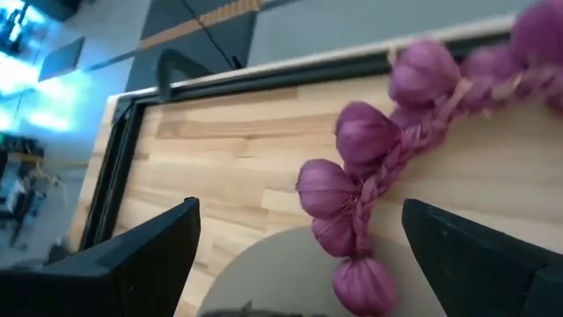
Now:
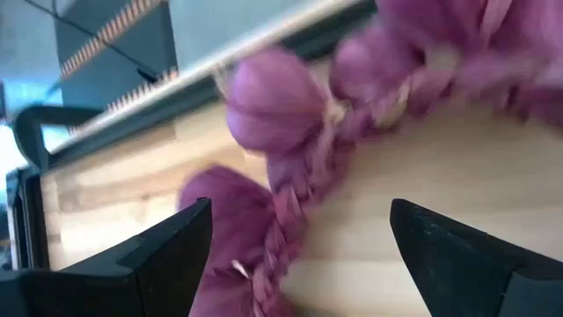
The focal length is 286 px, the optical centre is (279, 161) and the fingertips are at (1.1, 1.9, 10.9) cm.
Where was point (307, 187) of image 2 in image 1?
[429, 129]
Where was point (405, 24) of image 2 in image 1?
[524, 45]
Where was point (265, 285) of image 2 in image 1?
[372, 190]
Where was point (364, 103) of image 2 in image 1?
[487, 83]
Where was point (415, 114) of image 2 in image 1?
[519, 96]
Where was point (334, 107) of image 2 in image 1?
[464, 83]
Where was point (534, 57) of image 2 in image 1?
out of view
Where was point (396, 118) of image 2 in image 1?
[507, 95]
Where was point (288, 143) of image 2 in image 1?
[428, 97]
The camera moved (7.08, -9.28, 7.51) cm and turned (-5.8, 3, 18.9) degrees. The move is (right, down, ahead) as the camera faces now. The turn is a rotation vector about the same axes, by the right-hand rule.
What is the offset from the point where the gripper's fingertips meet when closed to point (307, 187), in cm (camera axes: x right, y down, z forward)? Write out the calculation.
Same point in image 1: (429, 129)
Lens distortion: small
With the camera's turn undone = (429, 129) rotated by (5.8, -3, -18.9) degrees = (391, 56)
Shift in y = 56 - 187 = -131 px
Pixels from centre = 56 - 161 = -105 px
Depth = (focal length * move down - pixels from centre * move ahead) / shift = (286 * (-9.28) - (-105) * 7.51) / (-131) = (-2654.08 - (-788.55)) / (-131) = -1865.53 / (-131) = 14.2 cm
Right of the camera = (x - centre x) * depth / focal length = (307 - 279) * 14.2 / 286 = 1.4 cm
Down from the camera = (y - centre y) * depth / focal length = (187 - 161) * 14.2 / 286 = 1.3 cm
Offset = (right, down, depth) - fingertips = (1.4, 1.3, 14.2) - (1.1, 1.9, 10.9) = (0.3, -0.6, 3.3) cm
Between the fingers? no
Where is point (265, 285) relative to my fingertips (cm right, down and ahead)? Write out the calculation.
Same point in image 1: (372, 190)
Lens distortion: small
With the camera's turn undone = (372, 190) rotated by (5.8, -3, -18.9) degrees = (356, 133)
Shift in y = 133 - 285 = -152 px
Pixels from centre = 133 - 161 = -28 px
Depth = (focal length * move down - pixels from centre * move ahead) / shift = (286 * (-9.28) - (-28) * 7.51) / (-152) = (-2654.08 - (-210.28)) / (-152) = -2443.8 / (-152) = 16.1 cm
Right of the camera = (x - centre x) * depth / focal length = (265 - 279) * 16.1 / 286 = -0.8 cm
Down from the camera = (y - centre y) * depth / focal length = (285 - 161) * 16.1 / 286 = 7.0 cm
Offset = (right, down, depth) - fingertips = (-0.8, 7.0, 16.1) - (1.1, 1.9, 10.9) = (-1.9, 5.1, 5.2) cm
Between the fingers? no
